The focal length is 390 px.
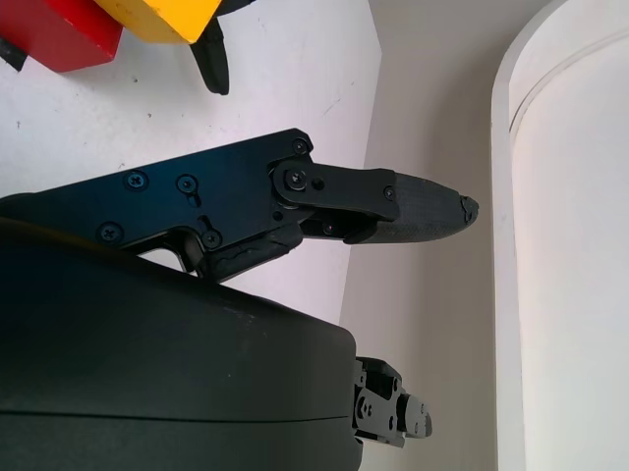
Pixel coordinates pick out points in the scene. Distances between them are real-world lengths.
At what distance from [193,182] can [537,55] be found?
98.7cm

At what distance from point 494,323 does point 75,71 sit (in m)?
0.627

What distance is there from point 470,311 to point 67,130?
659mm

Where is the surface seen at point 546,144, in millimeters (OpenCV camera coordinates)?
(476, -195, 813)

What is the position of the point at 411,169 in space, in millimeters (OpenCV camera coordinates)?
(191, -146, 835)

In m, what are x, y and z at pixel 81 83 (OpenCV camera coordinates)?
(-0.151, -0.096, 0.239)

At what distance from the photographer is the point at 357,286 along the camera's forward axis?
0.757m

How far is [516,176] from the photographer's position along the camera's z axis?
810mm

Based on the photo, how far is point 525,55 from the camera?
808 mm

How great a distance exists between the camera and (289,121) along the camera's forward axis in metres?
0.503

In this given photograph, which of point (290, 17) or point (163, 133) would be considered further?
point (290, 17)

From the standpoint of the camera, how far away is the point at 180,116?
320mm

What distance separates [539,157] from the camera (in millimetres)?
808

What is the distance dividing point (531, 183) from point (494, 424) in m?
0.483

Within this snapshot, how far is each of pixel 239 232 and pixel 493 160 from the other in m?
0.737

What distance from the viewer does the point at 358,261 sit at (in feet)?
2.536

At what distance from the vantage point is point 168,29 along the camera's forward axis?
183mm

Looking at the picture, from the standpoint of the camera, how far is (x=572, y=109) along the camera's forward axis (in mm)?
822

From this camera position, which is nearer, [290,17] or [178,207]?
[178,207]

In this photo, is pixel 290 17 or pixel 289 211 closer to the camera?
pixel 289 211

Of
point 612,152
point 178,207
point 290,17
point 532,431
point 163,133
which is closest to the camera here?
point 178,207

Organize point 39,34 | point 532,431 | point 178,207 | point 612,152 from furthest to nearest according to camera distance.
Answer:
1. point 612,152
2. point 532,431
3. point 39,34
4. point 178,207

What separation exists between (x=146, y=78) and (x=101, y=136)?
2.50 inches
